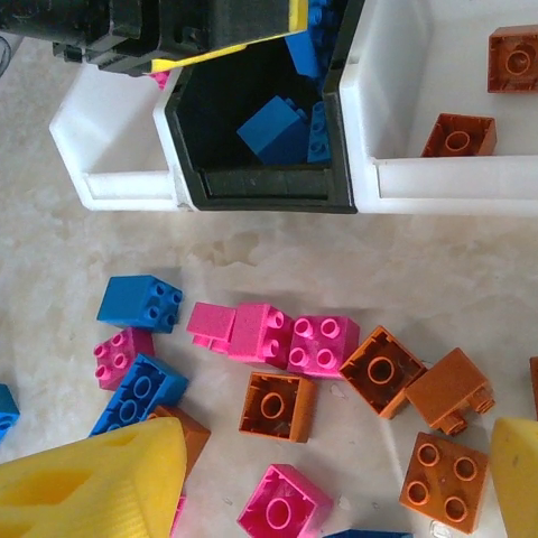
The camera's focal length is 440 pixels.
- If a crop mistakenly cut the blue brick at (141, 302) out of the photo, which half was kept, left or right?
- right
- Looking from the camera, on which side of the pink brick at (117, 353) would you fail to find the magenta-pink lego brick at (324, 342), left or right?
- left
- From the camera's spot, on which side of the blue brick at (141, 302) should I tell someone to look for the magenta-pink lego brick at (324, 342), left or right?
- right
